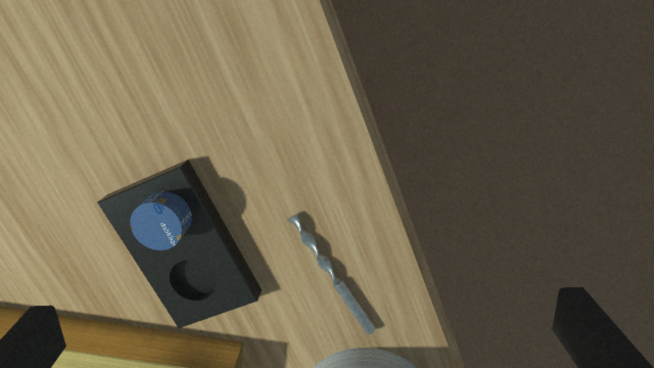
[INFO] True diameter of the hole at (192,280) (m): 0.020 meters
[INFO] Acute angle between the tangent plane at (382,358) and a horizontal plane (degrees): 87 deg
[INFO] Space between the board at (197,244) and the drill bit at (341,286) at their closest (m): 0.026 meters
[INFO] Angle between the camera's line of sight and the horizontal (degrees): 68 deg
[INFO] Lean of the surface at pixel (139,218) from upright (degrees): 90 deg
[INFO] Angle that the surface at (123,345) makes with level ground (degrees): 90 deg
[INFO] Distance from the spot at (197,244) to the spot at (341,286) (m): 0.061 meters
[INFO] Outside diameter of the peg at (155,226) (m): 0.020 meters
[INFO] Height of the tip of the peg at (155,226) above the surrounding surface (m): 0.011 meters
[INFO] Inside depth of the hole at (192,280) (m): 0.005 meters
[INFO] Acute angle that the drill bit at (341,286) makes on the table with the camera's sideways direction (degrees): 58 deg
